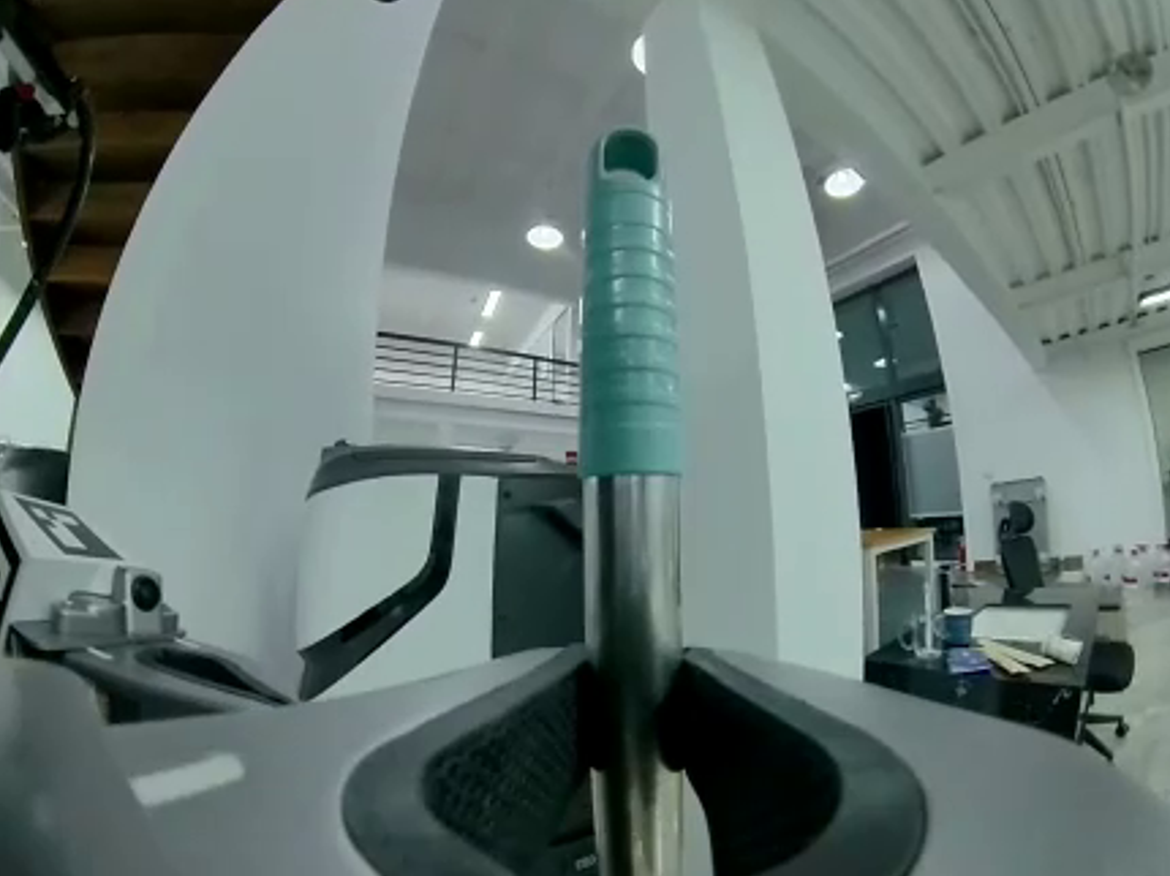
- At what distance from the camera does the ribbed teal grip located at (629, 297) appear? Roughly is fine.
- 10 centimetres or so.
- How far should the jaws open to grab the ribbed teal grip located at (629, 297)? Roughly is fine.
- 2 centimetres or so.
